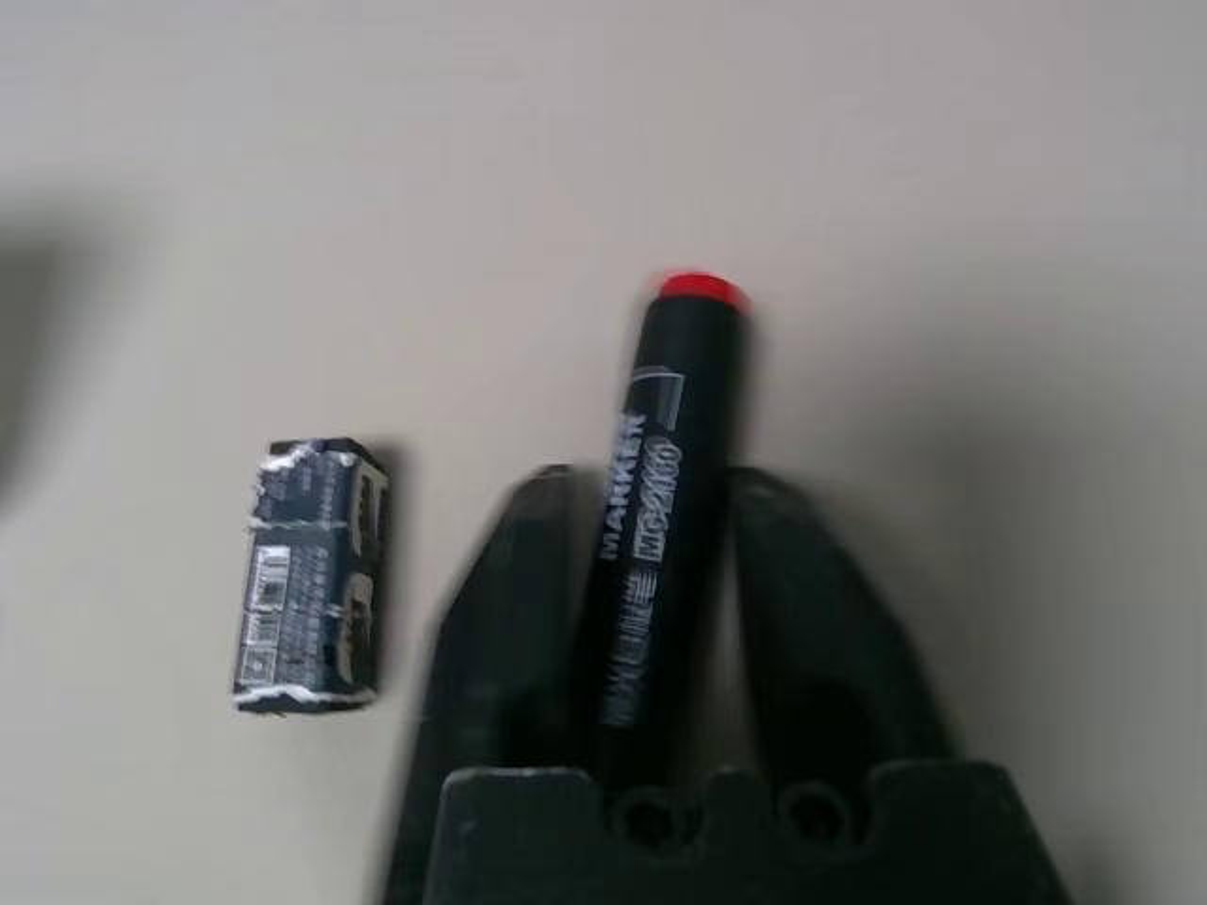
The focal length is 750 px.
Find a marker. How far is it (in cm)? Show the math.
Location: (664, 508)
Endpoints: (602, 520), (717, 543)
Apparent size = √((717 - 602)² + (543 - 520)²) = 117 px
Physical size ≈ 1.7 cm
Depth = focal length × physical size / apparent size = 750 × 1.7 / 117 = 10.9 cm
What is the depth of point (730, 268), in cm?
13.1
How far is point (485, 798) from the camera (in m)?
0.060
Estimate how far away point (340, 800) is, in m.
0.112
